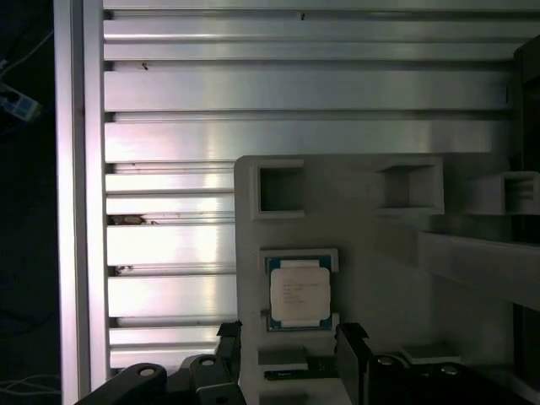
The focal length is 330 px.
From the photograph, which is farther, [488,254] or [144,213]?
[144,213]

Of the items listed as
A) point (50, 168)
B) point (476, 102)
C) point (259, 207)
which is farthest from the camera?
point (50, 168)

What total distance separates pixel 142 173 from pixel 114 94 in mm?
64

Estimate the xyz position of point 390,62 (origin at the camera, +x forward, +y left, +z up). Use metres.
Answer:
(0.264, -0.096, 0.115)

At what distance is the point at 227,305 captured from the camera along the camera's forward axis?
260 mm

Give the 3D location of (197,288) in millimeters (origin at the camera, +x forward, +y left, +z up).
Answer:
(260, 57, -64)

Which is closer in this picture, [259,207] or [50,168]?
[259,207]

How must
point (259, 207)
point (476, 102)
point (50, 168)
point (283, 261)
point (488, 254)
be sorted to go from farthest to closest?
1. point (50, 168)
2. point (476, 102)
3. point (283, 261)
4. point (259, 207)
5. point (488, 254)

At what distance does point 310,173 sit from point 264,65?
93 millimetres

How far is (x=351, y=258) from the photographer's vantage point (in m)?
0.257

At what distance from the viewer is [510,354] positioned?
0.262 meters

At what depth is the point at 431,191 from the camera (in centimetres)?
22.6

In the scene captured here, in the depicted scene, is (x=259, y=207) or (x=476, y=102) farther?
(x=476, y=102)

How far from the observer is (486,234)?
0.261 metres

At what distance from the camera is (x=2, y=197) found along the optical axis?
104.8 cm

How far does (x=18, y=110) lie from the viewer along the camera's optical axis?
1.046 metres

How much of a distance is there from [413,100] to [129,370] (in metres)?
0.264

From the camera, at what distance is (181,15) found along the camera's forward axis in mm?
258

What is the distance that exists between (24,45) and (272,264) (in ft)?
4.156

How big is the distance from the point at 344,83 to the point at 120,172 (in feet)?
0.623

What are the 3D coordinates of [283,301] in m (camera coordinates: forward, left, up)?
(0.241, -0.010, -0.069)

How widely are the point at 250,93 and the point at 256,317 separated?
6.82 inches

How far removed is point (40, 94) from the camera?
106.0cm
